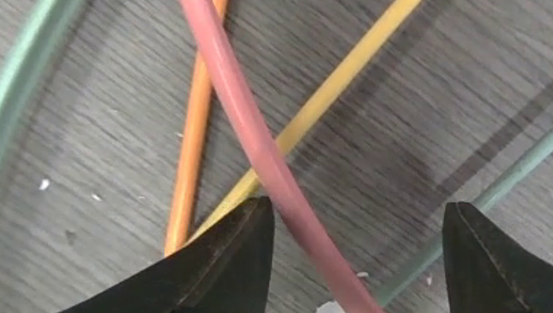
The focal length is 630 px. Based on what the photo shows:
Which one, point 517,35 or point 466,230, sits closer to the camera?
point 466,230

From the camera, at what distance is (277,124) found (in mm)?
164

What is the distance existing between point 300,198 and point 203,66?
0.041 meters

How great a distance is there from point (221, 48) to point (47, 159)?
0.059m

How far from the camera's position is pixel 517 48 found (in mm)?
156

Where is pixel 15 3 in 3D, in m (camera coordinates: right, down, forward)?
(-0.063, -0.038, 0.163)

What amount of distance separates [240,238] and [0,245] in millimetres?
85

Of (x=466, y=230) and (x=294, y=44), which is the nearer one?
(x=466, y=230)

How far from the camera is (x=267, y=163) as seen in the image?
14.4 centimetres

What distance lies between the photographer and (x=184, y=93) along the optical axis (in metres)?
0.164

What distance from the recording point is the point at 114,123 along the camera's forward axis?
16.6cm

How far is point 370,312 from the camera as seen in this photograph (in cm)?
15.5

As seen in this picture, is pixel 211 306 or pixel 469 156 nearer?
pixel 211 306

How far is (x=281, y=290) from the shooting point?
0.562 ft

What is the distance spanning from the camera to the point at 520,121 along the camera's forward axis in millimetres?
159

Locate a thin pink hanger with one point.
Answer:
(223, 73)

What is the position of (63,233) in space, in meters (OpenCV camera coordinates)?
(-0.054, 0.020, 0.172)

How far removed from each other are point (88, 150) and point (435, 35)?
93 millimetres
